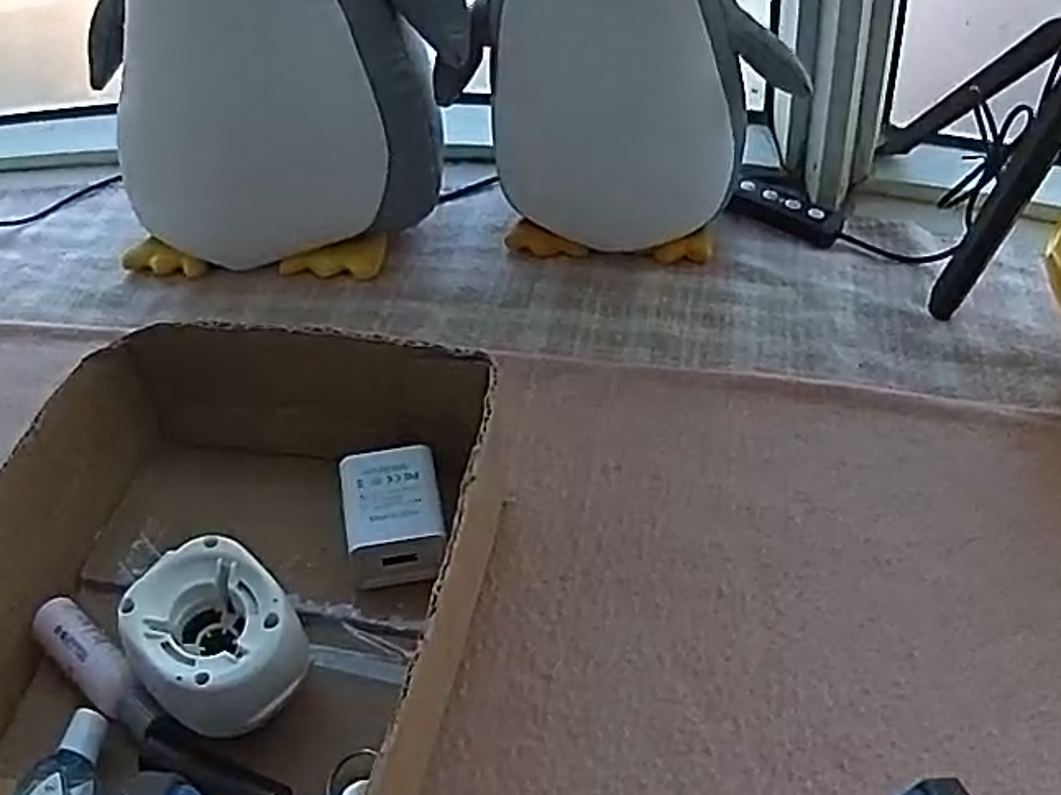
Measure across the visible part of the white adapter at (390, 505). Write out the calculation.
True size ≈ 5.0 cm
Endpoints: (381, 451), (403, 584)
Apparent size = sqrt((403 - 381)^2 + (584 - 451)^2) = 135 px
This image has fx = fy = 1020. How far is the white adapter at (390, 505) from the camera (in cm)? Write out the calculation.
Depth = focal length * true size / apparent size = 1020 * 5.0 / 135 = 37.8 cm
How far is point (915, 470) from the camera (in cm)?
39.8
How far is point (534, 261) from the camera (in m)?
0.505
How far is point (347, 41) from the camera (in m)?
0.435
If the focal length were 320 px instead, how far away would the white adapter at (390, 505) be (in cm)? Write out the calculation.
Depth = focal length * true size / apparent size = 320 * 5.0 / 135 = 11.9 cm
